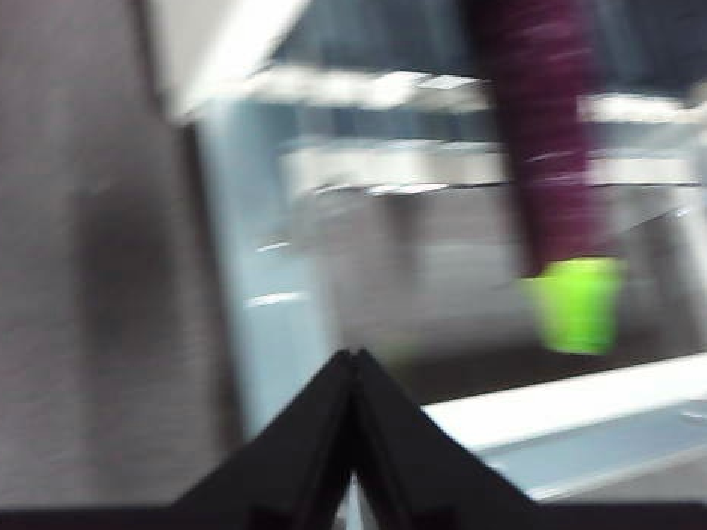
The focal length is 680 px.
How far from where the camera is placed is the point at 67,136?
261 millimetres

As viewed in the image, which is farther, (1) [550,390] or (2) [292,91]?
(1) [550,390]

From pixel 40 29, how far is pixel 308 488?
24.7cm

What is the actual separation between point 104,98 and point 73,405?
0.390ft

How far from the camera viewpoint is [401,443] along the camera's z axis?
0.09 metres

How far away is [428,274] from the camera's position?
32.1 centimetres

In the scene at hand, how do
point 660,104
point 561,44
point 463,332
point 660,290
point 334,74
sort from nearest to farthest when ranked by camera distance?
point 561,44 → point 334,74 → point 463,332 → point 660,104 → point 660,290

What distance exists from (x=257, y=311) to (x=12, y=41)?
0.14 metres

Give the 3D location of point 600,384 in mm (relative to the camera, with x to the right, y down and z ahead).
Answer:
(104, 50, 293)

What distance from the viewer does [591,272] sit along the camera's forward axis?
0.23 m

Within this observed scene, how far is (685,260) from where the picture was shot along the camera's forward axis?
0.40 meters

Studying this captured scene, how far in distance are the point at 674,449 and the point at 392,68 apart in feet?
0.66

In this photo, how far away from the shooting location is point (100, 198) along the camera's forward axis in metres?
0.26

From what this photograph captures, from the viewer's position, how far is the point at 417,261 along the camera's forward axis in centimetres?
32.0

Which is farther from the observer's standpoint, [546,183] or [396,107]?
[396,107]

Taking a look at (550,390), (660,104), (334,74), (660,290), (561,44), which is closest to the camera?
(561,44)

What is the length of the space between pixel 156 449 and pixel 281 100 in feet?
0.44

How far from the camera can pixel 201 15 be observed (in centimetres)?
22.1

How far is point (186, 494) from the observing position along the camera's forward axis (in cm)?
8.3

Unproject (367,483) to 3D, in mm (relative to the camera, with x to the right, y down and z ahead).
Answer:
(2, 33, 105)

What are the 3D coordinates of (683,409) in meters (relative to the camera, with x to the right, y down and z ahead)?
(0.147, 0.064, 0.311)

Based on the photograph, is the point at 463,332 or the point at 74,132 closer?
the point at 74,132

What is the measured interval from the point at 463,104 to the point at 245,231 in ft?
0.40
